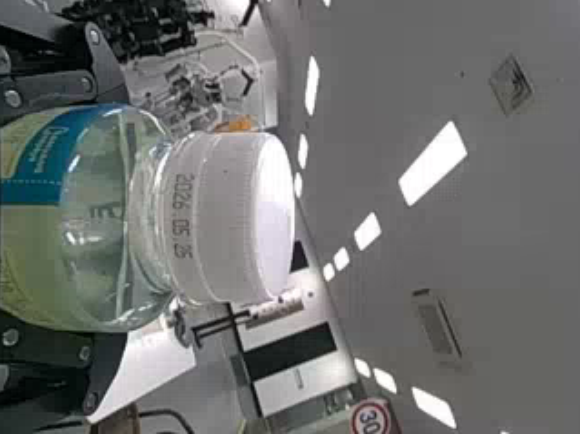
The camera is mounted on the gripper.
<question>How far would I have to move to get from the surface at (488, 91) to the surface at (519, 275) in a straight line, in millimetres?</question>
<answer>1206 mm</answer>
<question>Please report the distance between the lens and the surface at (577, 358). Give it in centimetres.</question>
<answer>217.0 cm</answer>
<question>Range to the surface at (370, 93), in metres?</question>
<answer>3.903 m</answer>
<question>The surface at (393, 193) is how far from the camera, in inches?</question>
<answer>159.0 in</answer>
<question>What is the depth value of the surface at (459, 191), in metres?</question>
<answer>2.887 m</answer>
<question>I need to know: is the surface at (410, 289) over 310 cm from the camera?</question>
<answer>yes</answer>
